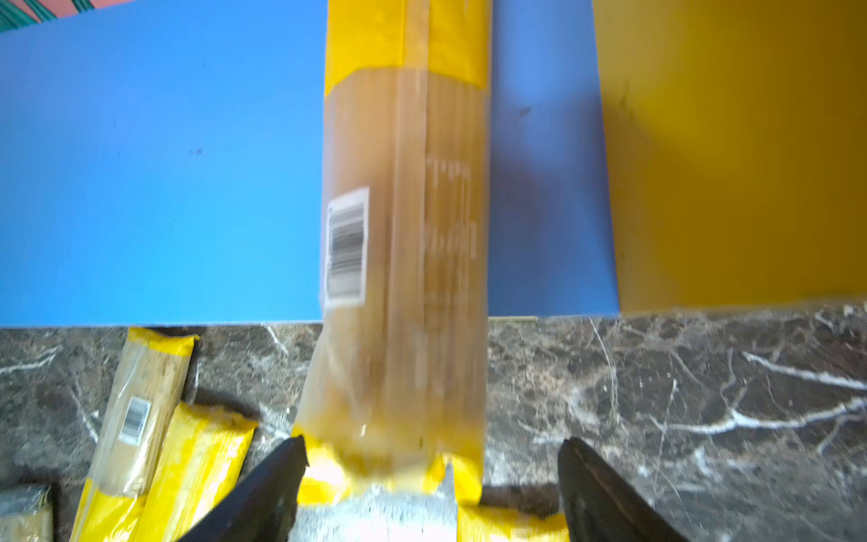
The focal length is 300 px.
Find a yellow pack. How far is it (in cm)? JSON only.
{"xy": [209, 435], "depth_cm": 28.2}
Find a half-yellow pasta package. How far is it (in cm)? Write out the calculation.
Pixel: (384, 63)
Edges: (322, 250), (487, 254)
Apparent size = sqrt((487 - 322)^2 + (254 - 250)^2) = 165 px
Real size ≈ 6.2 cm
Distance = focal length * real size / apparent size = 300 * 6.2 / 165 = 11.3 cm
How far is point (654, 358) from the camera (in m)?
0.250
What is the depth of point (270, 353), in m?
0.312
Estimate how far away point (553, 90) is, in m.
0.145
